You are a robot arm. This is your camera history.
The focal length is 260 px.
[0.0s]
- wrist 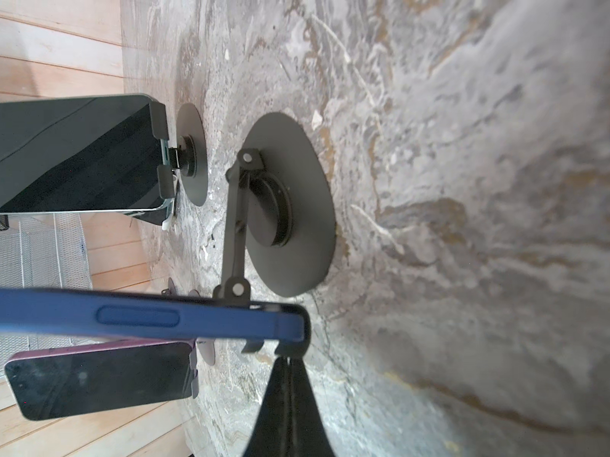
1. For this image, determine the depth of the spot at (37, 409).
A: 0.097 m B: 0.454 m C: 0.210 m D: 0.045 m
C
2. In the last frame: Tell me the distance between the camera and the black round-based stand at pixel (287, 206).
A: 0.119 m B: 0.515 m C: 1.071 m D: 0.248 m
A
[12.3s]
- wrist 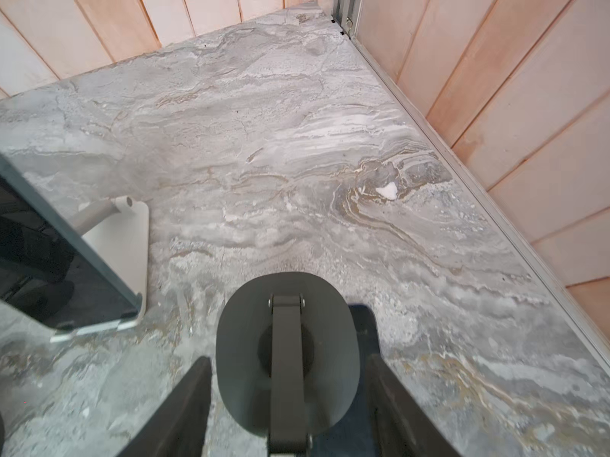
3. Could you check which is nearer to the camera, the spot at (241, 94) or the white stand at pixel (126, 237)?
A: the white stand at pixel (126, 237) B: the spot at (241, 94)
A
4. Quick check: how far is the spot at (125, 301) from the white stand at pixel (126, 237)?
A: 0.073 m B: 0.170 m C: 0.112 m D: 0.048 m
A
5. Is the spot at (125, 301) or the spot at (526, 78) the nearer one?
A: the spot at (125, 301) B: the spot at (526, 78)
A
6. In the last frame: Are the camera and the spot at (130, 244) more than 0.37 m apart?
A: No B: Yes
A
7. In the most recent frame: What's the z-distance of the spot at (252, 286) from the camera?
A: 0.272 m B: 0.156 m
B
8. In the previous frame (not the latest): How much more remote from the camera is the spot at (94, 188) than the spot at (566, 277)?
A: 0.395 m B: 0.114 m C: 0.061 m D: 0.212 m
B
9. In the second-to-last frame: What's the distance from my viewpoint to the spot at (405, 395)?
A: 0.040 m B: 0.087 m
B
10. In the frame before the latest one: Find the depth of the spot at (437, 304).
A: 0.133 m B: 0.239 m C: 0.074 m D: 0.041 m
C
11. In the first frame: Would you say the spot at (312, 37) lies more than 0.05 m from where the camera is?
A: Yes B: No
A
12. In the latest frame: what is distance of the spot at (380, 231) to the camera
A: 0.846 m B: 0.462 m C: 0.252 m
C
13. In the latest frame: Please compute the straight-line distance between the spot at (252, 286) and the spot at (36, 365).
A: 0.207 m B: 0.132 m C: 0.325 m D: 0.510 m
A
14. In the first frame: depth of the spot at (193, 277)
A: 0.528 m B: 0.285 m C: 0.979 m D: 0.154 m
B
